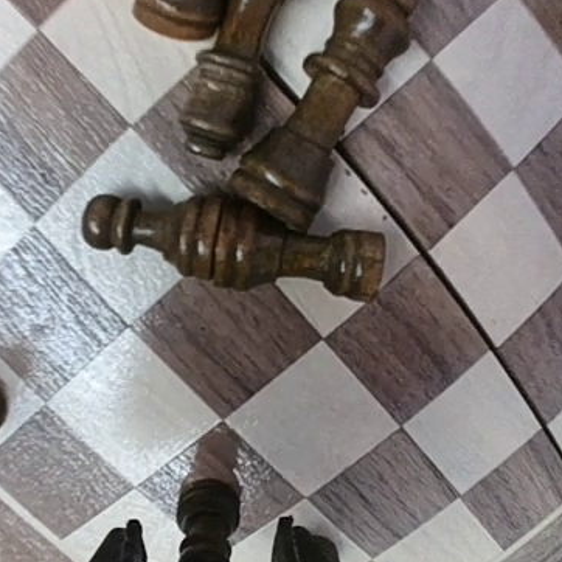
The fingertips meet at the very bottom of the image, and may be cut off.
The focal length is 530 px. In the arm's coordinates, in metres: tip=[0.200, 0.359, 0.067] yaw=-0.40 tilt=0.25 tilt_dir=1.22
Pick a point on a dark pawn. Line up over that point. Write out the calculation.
Dark pawn: pixel (208, 513)
Where the gripper would land: (209, 480)
Offset right in the picture ≈ 0.000 m
Offset up in the picture ≈ -0.005 m
Picture right, in the arm's axes = (cos(yaw), sin(yaw)) = (cos(-0.40), sin(-0.40)) = (0.921, -0.389)
Picture up, in the arm's axes = (-sin(yaw), cos(yaw)) = (0.389, 0.921)
Move = offset right · picture right + offset up · picture up = 0.000 · (0.921, -0.389) + (-0.005) · (0.389, 0.921) = (-0.002, -0.005) m
Target = tip + move = (0.200, 0.359) + (-0.002, -0.005) = (0.198, 0.354) m
Distance to move = √((-0.002)² + (-0.005)²) = 0.005 m
Lined up to begin with (within 0.02 m)? 0.005 < 0.02, so yes
